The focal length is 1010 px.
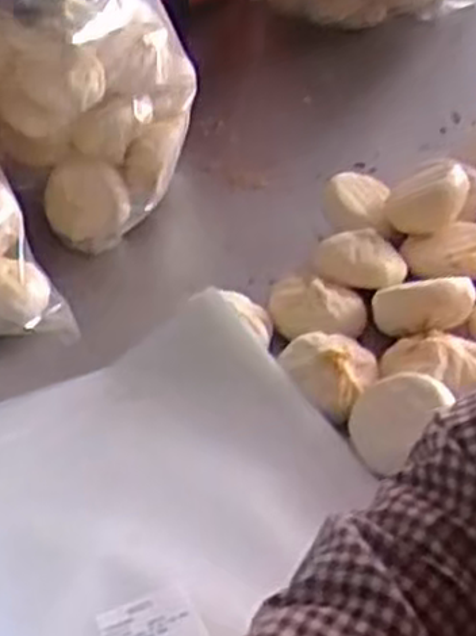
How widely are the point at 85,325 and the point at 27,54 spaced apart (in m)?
0.239

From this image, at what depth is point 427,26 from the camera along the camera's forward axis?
4.333 ft

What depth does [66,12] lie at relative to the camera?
0.790m

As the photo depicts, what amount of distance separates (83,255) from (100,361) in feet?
0.452

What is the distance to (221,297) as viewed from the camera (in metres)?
0.835

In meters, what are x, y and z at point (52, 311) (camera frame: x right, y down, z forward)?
(-0.160, -0.005, 0.865)

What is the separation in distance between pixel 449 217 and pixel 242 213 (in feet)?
0.718

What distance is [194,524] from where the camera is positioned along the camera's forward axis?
0.744 m

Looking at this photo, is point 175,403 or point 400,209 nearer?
point 175,403

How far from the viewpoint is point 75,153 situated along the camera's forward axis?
893 millimetres

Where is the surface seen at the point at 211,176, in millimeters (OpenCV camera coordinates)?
(-28, -150, 1060)

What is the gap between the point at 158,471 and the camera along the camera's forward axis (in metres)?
0.769

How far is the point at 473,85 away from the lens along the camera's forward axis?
3.946ft

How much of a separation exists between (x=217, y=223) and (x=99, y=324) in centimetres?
18.9

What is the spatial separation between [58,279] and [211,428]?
0.236m

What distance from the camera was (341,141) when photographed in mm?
1114

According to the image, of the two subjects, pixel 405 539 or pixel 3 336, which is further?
pixel 3 336

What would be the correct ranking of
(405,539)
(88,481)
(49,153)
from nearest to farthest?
(405,539)
(88,481)
(49,153)

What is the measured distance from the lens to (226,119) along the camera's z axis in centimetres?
113.5

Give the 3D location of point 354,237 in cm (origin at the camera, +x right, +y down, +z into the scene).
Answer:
(10.1, -7.0, 87.8)

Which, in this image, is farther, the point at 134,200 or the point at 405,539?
the point at 134,200

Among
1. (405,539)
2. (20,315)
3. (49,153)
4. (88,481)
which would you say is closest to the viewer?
(405,539)

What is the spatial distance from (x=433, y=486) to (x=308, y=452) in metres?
0.359
